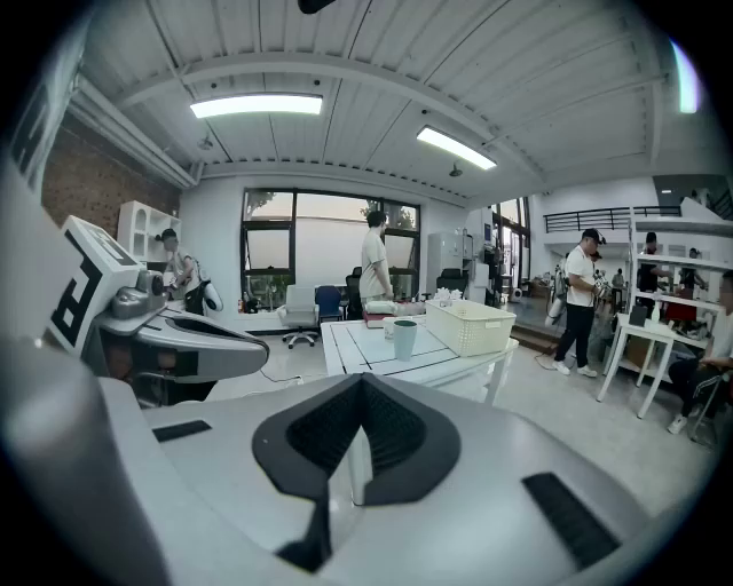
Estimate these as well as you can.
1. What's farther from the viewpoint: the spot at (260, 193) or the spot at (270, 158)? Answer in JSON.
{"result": "spot at (260, 193)"}
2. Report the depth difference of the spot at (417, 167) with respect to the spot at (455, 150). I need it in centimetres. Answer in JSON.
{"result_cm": 101}
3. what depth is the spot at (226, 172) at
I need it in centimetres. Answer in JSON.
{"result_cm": 203}
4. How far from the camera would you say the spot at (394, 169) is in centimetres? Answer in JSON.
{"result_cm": 269}
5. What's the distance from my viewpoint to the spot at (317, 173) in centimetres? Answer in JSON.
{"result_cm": 252}
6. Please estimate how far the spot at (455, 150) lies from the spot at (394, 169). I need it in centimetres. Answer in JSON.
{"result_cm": 136}
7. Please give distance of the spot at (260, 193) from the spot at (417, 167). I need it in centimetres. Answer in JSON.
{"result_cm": 281}
